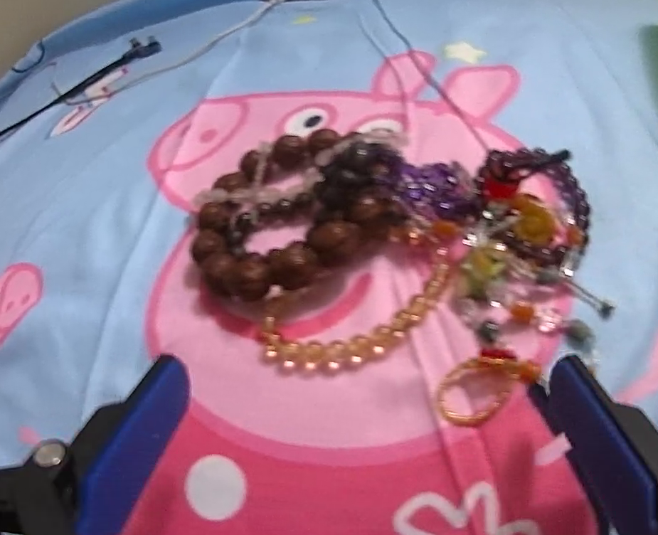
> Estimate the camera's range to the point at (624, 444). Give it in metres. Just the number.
0.068
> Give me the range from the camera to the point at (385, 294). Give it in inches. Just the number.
6.2
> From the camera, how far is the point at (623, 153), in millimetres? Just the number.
165
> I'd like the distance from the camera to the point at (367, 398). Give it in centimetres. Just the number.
13.9
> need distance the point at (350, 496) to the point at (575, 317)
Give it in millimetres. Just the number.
95
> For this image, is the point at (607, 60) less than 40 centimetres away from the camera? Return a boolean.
True
